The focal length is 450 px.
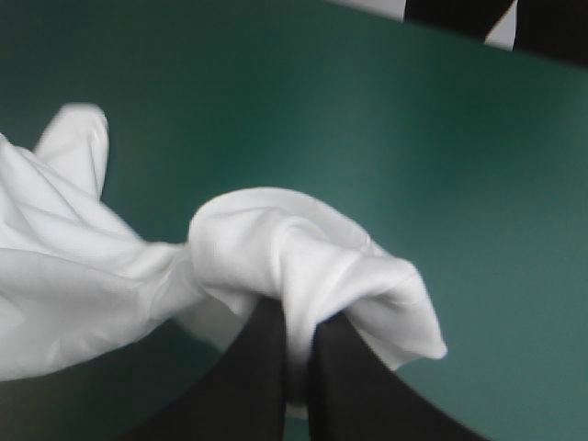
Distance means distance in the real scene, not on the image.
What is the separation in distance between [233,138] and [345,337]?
44.7 centimetres

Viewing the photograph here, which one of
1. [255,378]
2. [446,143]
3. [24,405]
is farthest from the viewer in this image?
[446,143]

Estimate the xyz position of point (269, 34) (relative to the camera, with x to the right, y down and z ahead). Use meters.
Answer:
(-0.030, -0.215, 0.593)

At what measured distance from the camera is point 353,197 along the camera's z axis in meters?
0.486

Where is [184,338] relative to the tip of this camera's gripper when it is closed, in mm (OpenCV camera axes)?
(-102, 97, 301)

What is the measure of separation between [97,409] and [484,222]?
40.6 cm

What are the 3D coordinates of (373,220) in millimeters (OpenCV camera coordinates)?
(84, 23, 474)

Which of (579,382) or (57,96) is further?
(57,96)

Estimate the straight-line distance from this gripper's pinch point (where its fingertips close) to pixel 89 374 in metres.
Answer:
0.361

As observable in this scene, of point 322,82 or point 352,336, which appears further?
point 322,82

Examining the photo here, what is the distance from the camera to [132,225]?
0.471 metres

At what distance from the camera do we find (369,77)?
0.561 m

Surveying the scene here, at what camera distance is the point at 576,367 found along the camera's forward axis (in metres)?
0.409

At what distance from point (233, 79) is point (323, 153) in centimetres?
15.3

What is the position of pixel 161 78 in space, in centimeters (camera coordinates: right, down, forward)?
(-16.2, -14.8, 56.1)

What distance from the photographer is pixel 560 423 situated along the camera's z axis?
390 mm

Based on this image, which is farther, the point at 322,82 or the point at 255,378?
the point at 322,82

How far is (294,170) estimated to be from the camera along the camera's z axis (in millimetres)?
500

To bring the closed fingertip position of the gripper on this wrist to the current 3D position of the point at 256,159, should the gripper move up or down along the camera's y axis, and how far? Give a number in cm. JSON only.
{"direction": "up", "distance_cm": 7.7}

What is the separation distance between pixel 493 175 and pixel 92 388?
17.67 inches

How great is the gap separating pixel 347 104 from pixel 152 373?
0.356 m

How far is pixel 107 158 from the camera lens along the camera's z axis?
507 mm

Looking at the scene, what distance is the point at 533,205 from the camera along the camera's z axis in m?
0.481

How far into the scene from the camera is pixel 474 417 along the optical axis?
15.45 inches

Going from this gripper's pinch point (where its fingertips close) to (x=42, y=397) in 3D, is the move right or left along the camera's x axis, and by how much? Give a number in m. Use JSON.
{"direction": "left", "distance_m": 0.220}

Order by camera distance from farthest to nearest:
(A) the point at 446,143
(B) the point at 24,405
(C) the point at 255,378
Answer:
(A) the point at 446,143
(B) the point at 24,405
(C) the point at 255,378
